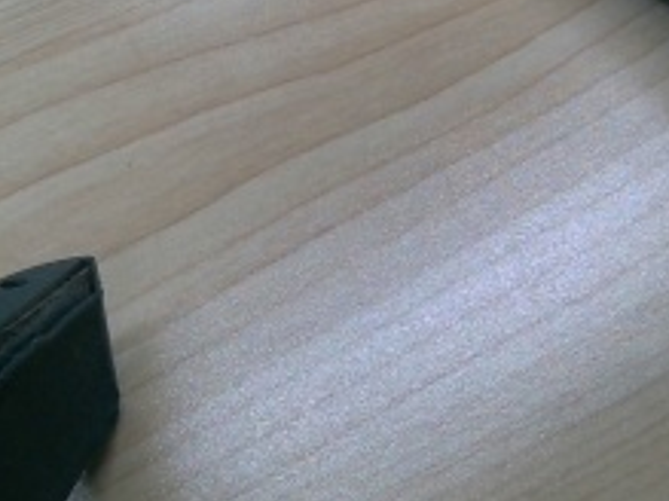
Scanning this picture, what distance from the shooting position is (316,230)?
0.109 metres

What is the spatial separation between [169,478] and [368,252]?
4.5 cm

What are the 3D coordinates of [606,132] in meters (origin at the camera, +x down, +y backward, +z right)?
(-0.021, -0.114, 0.048)

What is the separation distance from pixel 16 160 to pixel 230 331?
50 mm

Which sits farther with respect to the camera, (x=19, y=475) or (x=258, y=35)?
(x=258, y=35)

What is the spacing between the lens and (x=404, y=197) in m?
0.111

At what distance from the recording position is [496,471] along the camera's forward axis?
91 millimetres

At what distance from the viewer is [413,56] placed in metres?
0.124

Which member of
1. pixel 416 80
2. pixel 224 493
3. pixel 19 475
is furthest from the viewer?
pixel 416 80

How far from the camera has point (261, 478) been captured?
3.66 inches

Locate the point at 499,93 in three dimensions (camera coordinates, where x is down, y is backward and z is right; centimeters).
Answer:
(-2.8, -11.9, 3.0)

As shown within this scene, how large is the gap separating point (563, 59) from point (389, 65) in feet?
0.106

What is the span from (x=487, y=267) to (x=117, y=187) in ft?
0.206

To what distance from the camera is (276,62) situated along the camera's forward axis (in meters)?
0.125

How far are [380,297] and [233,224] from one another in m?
0.027

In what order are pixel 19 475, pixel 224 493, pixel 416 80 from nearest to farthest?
1. pixel 19 475
2. pixel 224 493
3. pixel 416 80

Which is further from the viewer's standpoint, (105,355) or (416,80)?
(416,80)

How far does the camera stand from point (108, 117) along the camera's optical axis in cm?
12.2

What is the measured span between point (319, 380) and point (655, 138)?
71 millimetres

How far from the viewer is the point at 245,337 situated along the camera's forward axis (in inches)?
4.02

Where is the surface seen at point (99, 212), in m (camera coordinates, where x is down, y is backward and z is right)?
(-0.006, -0.114, -0.038)

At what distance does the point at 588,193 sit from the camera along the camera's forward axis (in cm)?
10.9
